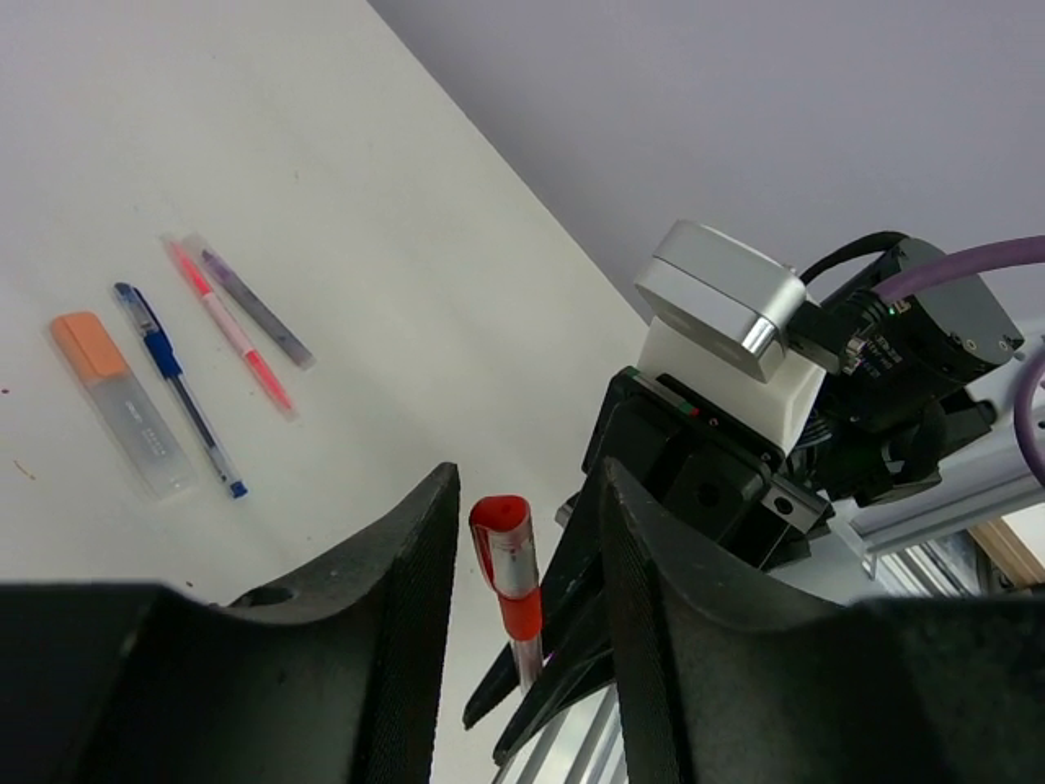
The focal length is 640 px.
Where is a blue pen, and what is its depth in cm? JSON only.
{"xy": [154, 338], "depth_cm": 38.2}
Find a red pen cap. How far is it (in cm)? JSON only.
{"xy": [498, 521], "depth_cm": 12.7}
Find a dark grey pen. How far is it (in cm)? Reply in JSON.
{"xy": [231, 281], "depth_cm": 43.6}
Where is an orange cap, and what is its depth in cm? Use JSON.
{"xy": [82, 335], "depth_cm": 34.9}
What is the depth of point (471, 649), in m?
0.420
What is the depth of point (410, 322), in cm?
53.0
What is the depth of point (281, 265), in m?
0.477
